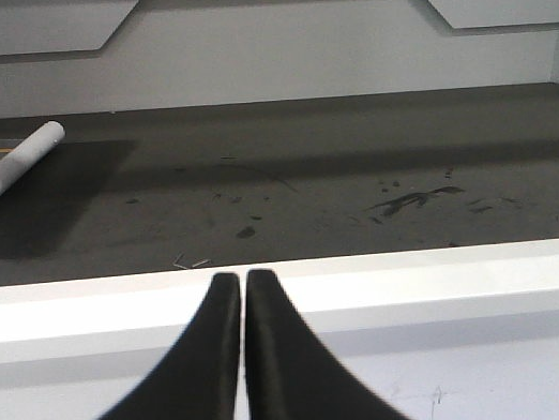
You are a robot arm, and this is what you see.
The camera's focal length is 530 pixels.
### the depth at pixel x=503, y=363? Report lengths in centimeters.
44.8 centimeters

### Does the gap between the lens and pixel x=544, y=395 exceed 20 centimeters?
yes

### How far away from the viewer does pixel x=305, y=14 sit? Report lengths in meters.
1.051 meters

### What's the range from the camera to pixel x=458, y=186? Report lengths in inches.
25.1 inches

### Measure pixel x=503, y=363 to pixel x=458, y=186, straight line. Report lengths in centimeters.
24.3 centimeters

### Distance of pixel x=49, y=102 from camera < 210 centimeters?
yes

